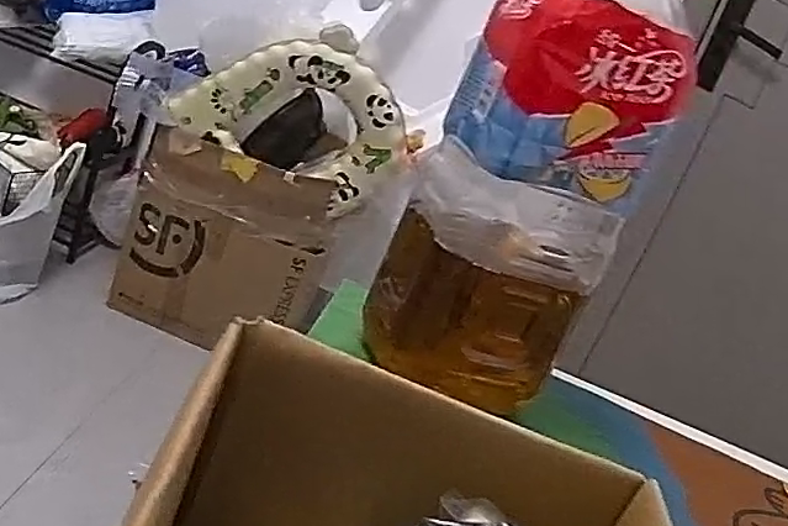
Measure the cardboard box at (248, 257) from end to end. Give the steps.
Actual size ≈ 38.9 cm
Edges: (131, 218), (319, 282)
Size in pixels = √((319 - 131)² + (282 - 218)²) = 199 px
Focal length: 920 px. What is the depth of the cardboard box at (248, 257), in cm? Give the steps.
Distance = focal length · actual size / size in pixels = 920 · 38.9 / 199 = 179.8 cm
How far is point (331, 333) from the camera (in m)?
0.529
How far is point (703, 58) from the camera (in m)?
1.758
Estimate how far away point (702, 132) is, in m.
1.817
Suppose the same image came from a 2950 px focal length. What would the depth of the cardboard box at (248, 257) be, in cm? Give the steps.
Distance = focal length · actual size / size in pixels = 2950 · 38.9 / 199 = 576.7 cm
